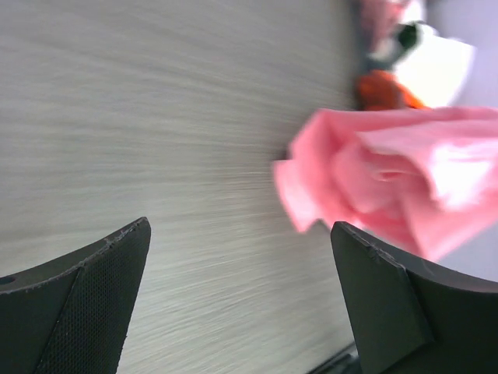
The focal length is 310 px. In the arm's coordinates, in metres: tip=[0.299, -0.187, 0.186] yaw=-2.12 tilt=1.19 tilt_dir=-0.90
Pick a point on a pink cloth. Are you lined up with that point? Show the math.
Pink cloth: at (407, 174)
Where the gripper would land if it went straight down: (119, 234)
Error right in the picture ≈ 0.232 m
Error up in the picture ≈ 0.062 m
Picture right, in the arm's axes = (cos(yaw), sin(yaw)) = (cos(-2.12), sin(-2.12)) = (-0.522, -0.853)
Picture up, in the arm's axes = (-sin(yaw), cos(yaw)) = (0.853, -0.522)
Move = error right * picture right + error up * picture up = 0.232 * (-0.522, -0.853) + 0.062 * (0.853, -0.522) = (-0.068, -0.230) m
Target = tip + move = (0.299, -0.187) + (-0.068, -0.230) = (0.231, -0.417) m
Distance to move = sqrt((-0.068)^2 + (-0.230)^2) = 0.240 m
Lined up (within 0.02 m)? 0.240 >= 0.02, so no
